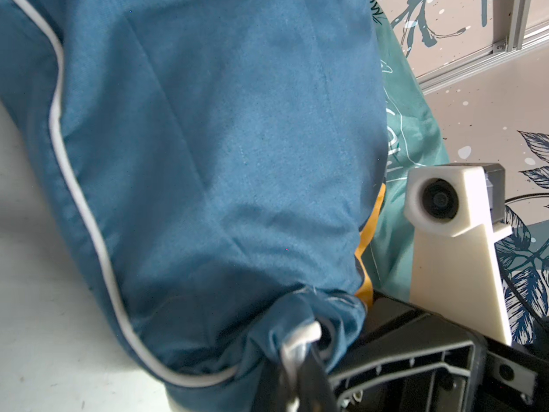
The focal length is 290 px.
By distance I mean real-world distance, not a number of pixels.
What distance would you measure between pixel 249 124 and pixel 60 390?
0.135 meters

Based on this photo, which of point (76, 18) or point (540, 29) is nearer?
point (76, 18)

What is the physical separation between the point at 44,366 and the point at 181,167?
0.106 m

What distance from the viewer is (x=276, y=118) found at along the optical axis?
11.1 centimetres

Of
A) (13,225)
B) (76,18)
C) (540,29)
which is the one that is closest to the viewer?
(76,18)

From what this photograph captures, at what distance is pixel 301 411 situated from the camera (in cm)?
6.9

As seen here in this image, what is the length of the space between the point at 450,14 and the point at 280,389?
2.735 feet

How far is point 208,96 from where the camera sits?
10.1 cm

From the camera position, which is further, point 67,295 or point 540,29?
point 540,29

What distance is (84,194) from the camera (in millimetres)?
104

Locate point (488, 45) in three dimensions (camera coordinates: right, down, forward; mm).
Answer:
(570, -400, 720)

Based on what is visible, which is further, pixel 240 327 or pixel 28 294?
pixel 28 294

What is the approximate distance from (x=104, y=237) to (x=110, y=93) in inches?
1.85

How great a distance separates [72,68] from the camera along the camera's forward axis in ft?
0.329

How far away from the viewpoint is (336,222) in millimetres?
126

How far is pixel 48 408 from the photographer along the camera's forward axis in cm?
13.4

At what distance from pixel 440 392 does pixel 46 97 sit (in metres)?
0.177

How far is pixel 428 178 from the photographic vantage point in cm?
13.7

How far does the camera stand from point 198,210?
98mm

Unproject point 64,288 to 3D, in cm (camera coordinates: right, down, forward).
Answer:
(-9.8, 3.5, 14.5)

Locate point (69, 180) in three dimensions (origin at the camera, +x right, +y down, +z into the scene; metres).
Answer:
(-0.068, -0.009, 0.101)

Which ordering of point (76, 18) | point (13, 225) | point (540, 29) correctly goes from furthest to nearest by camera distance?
point (540, 29)
point (13, 225)
point (76, 18)

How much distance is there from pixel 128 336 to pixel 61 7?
0.368ft
